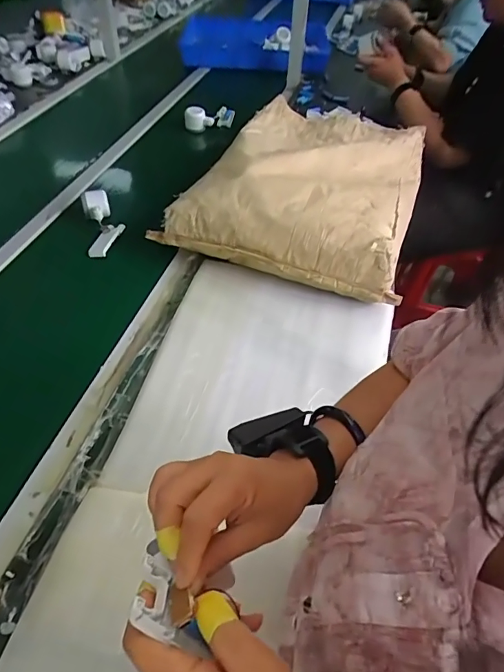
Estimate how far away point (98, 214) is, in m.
0.923
